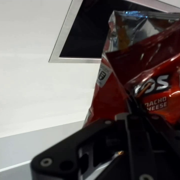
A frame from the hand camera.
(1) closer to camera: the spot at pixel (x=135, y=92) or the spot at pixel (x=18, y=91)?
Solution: the spot at pixel (x=135, y=92)
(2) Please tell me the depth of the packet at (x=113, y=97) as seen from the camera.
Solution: 6.1 in
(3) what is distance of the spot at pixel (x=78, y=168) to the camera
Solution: 3.4 in
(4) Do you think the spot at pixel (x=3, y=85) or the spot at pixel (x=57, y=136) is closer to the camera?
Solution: the spot at pixel (x=3, y=85)
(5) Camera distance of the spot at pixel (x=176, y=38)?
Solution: 5.4 in
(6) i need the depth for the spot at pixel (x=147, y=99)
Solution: 6.0 in
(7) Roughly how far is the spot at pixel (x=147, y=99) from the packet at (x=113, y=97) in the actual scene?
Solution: 1.1 in
